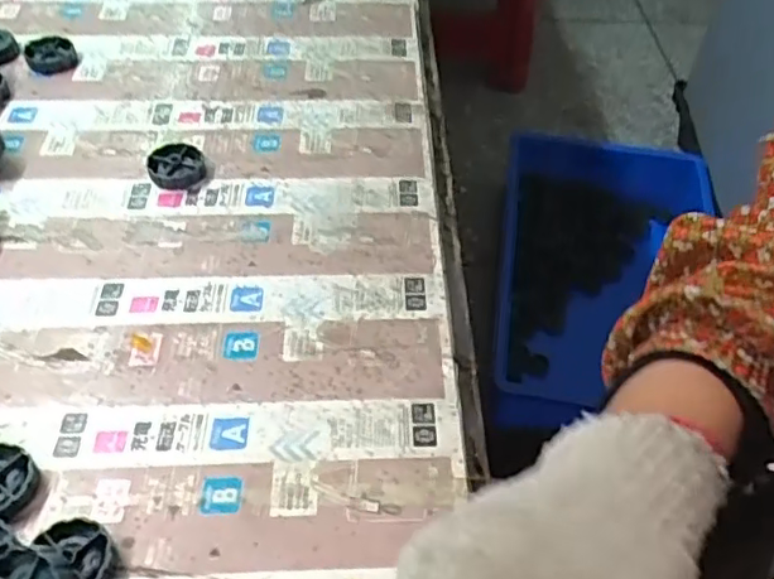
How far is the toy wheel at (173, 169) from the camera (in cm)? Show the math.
Endpoints: (146, 166), (208, 166)
Actual span ≈ 4.4 cm
Span in the image = 208 - 146 = 62 px
Focal length ≈ 730 px
Depth = focal length * actual span / span in the image = 730 * 4.4 / 62 = 51.8 cm
